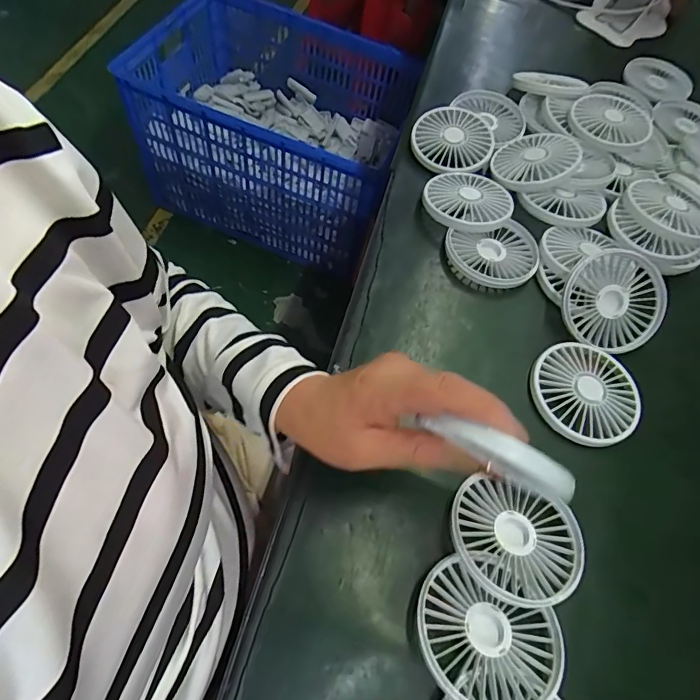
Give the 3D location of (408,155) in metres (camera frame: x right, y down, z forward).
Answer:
(0.063, -0.211, 0.494)

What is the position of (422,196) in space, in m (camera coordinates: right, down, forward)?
(0.072, -0.151, 0.450)

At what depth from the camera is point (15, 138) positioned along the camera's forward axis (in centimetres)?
18.2

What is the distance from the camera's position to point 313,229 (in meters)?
1.165

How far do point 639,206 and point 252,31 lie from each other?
112.2 centimetres

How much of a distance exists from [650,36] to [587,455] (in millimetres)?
766

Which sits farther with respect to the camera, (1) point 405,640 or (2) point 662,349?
(2) point 662,349

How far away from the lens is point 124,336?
8.97 inches

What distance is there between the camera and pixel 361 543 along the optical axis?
1.023 ft

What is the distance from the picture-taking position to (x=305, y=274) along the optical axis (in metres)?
1.294

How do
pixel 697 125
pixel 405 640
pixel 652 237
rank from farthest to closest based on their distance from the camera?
pixel 697 125
pixel 652 237
pixel 405 640

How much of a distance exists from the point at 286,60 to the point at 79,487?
130.4 centimetres

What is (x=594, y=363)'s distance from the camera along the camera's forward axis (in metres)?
0.396

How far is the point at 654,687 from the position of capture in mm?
313

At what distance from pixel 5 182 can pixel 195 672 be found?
0.296 meters

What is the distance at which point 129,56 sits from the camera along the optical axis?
0.975 metres

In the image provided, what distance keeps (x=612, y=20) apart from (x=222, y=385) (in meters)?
0.846

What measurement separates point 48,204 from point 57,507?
131 millimetres

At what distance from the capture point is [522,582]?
30.4cm

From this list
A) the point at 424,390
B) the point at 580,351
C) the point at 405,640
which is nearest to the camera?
the point at 424,390

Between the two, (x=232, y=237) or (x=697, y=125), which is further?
(x=232, y=237)

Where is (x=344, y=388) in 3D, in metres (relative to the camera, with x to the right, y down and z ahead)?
(-0.003, 0.021, 0.254)

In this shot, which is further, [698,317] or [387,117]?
[387,117]
